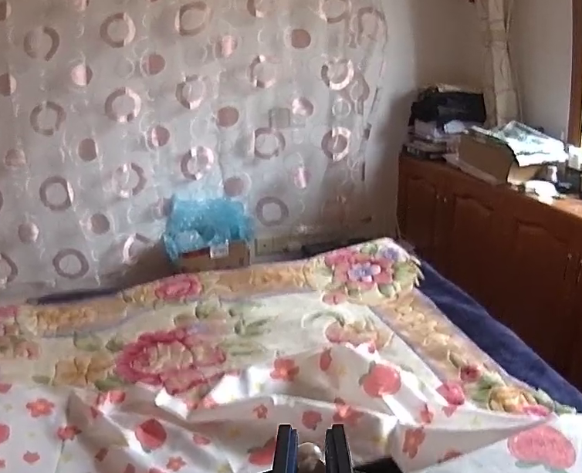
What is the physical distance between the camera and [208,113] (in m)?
1.992

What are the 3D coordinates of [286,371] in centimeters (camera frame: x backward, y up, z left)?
(-99.9, -29.1, 1.0)

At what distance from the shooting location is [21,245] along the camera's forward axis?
1837 mm

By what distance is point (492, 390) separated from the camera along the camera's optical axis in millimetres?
915

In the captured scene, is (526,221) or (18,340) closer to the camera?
(18,340)

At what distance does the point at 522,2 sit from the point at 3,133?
2.333m

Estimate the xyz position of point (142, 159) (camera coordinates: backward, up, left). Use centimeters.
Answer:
(-195.0, 34.4, 63.0)

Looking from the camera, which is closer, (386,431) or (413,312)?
(386,431)

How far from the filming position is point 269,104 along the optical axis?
6.742 ft

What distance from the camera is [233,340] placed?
1148 mm

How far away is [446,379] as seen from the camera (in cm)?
97.0

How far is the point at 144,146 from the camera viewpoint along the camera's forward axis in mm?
1937

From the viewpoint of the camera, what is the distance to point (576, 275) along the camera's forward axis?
138.7cm

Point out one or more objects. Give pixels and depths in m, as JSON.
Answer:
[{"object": "crumpled floral quilt", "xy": [235, 352], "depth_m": 1.095}]

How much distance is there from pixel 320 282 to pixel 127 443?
800 mm

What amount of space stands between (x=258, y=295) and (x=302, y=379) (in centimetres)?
41.3

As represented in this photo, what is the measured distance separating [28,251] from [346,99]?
1.563 meters

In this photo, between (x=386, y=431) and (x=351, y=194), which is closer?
(x=386, y=431)
